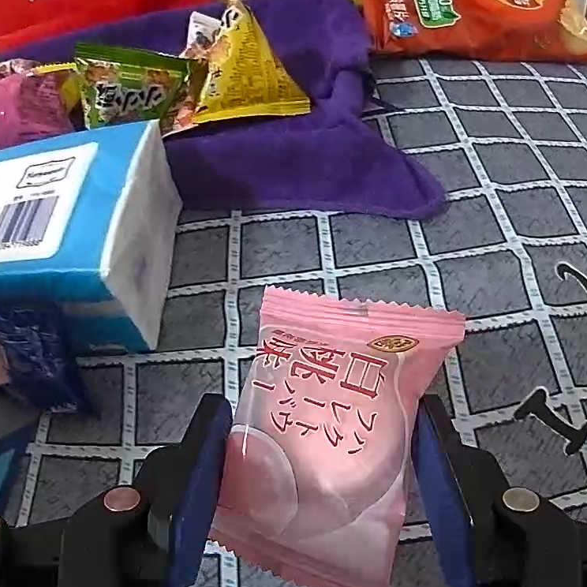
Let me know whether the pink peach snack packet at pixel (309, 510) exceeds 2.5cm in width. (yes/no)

Yes

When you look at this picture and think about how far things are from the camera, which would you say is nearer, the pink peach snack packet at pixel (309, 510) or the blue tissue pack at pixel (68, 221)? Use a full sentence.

Between the pink peach snack packet at pixel (309, 510) and the blue tissue pack at pixel (68, 221), the one that comes first in depth is the pink peach snack packet.

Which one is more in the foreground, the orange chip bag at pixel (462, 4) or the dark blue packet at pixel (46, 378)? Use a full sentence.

Looking at the orange chip bag at pixel (462, 4) and the dark blue packet at pixel (46, 378), the camera sits closer to the dark blue packet.

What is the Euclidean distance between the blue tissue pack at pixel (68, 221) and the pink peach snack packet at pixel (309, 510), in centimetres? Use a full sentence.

Measured point to point, the blue tissue pack at pixel (68, 221) and the pink peach snack packet at pixel (309, 510) are 13.2cm apart.

